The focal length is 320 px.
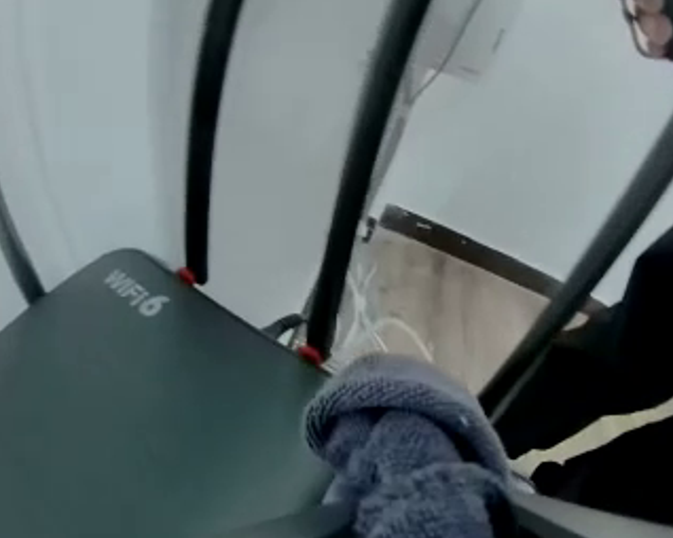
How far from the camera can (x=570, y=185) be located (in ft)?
2.426

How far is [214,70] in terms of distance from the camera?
0.391 feet

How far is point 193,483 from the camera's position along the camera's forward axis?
0.096m

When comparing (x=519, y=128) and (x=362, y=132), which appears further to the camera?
(x=519, y=128)

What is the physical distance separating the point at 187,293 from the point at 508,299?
93.1cm

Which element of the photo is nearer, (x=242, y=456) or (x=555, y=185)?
(x=242, y=456)

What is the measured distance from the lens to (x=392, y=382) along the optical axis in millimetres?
88

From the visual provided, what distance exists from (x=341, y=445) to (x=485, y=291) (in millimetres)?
907

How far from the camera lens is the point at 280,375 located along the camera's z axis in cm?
13.0

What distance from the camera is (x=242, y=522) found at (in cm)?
8.8

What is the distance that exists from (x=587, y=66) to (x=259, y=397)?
954 millimetres

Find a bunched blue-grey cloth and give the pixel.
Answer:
(405, 464)

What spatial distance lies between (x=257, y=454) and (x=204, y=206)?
111 mm

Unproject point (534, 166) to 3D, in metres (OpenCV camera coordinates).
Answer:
(0.510, -0.304, 0.752)

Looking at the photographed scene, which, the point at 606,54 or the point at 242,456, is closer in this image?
the point at 242,456

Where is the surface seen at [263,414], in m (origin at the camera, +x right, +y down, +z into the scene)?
(-0.030, 0.053, 0.117)

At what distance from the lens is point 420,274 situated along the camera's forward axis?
0.864m

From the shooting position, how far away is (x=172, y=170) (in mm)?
156
